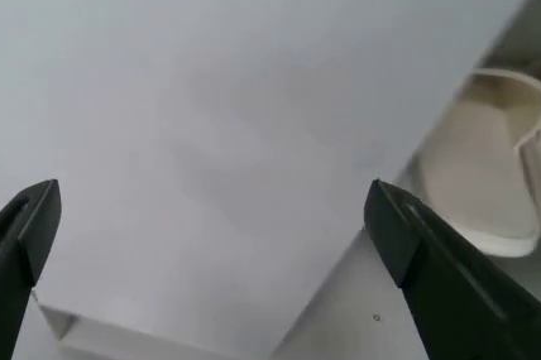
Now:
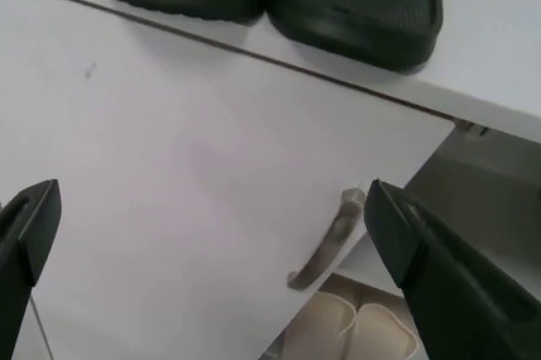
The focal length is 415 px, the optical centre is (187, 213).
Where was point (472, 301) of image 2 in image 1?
on the gripper
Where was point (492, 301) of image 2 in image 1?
on the gripper
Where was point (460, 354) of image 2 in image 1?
on the gripper
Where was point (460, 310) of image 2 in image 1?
on the gripper
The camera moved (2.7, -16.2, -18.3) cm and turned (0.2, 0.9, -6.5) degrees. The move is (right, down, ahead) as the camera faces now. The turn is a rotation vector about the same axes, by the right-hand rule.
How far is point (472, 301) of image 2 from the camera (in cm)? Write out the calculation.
In image 1: it moves with the camera, so can't triangulate
Estimated depth: about 7.9 cm
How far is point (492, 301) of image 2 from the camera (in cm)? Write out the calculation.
In image 1: it moves with the camera, so can't triangulate
Estimated depth: about 7.8 cm
